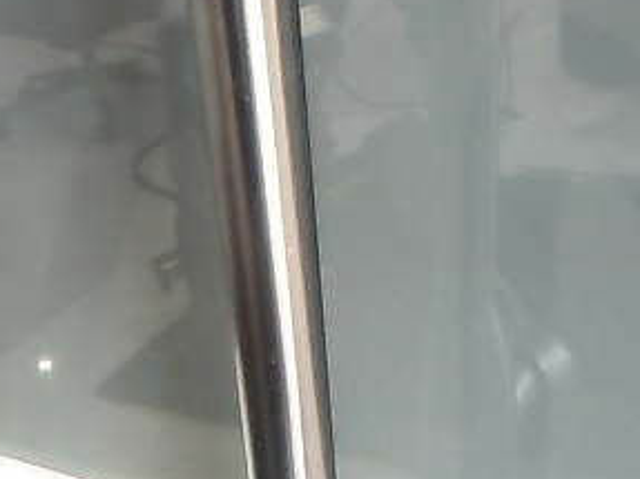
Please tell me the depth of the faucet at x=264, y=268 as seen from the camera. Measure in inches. Roughly 9.6 inches.
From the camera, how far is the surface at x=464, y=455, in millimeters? Approximately 341 millimeters.
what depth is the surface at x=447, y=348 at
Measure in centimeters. I'd estimate 32.4 centimeters.
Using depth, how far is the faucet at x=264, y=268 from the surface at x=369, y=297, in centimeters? It's about 9.0 centimeters.
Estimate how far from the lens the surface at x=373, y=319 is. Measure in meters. About 0.332 meters from the camera.
